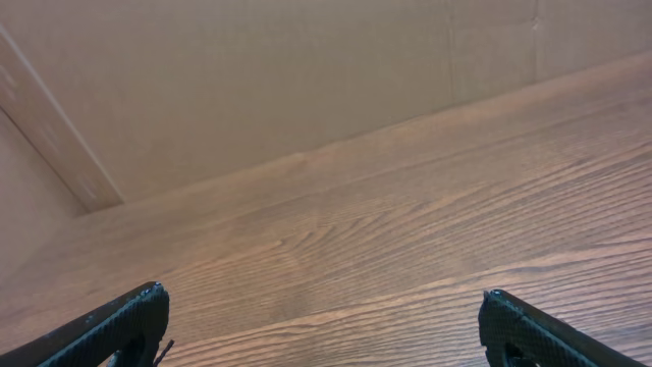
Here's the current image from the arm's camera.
what depth is point (404, 157) at
In m, please. A rough figure will do. Its depth is about 0.49 metres.
what depth is point (309, 294) at
In m, please. A rough figure will do. Its depth is about 0.32 metres.
what depth is point (577, 218) at
In m, please. A rough figure will do. Its depth is about 0.31 metres.
what depth is point (23, 100) at
In m, please. A rough figure will do. Its depth is about 0.55 metres.
what depth is point (317, 35) at
In m, please. A rough figure will do. Its depth is about 0.53 metres.
what depth is point (215, 89) at
In m, please. A rough figure will do. Its depth is about 0.56 metres.
Give me the range from the camera to point (289, 313). In m, please. A rough figure will do. About 0.31 metres.
what is distance between point (577, 218) and point (317, 35)
In m, please. A rough figure will do. I'd say 0.43 metres.
